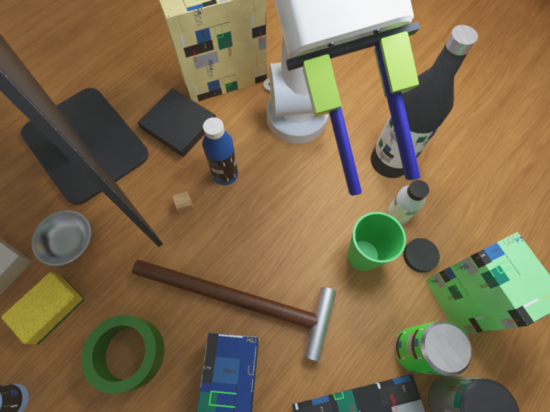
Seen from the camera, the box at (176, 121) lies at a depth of 28.4 inches.
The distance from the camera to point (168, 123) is 28.4 inches.
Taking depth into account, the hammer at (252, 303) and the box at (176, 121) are 14.7 inches apart.
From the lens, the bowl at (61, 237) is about 25.7 inches away.
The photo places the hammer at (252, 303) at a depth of 23.3 inches.
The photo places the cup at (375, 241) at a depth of 25.1 inches.
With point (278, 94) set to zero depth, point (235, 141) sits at 4.2 inches.
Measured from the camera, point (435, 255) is 25.0 inches away.
